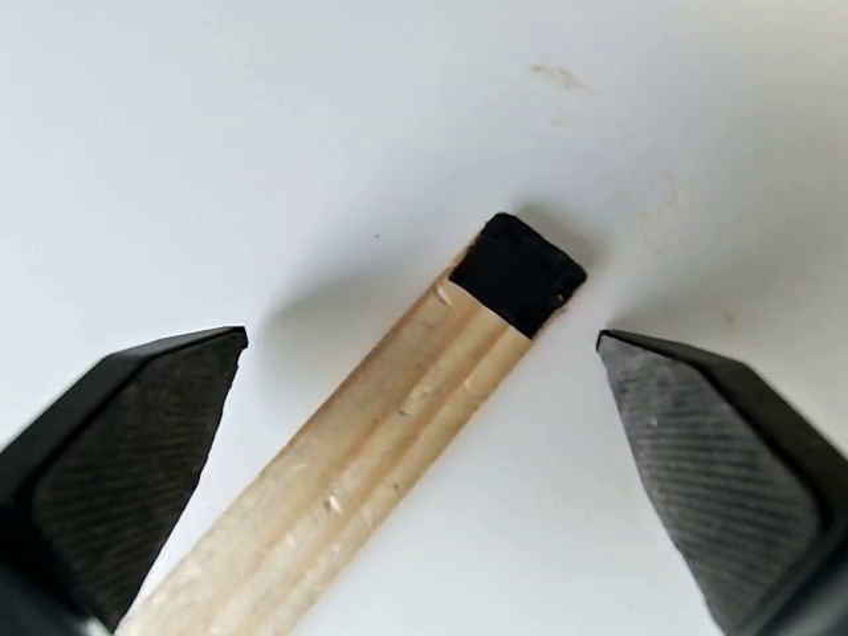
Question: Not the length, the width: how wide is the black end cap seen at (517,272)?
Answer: I'd estimate 2.5 cm.

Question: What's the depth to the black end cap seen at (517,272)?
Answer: Close to 9.6 cm.

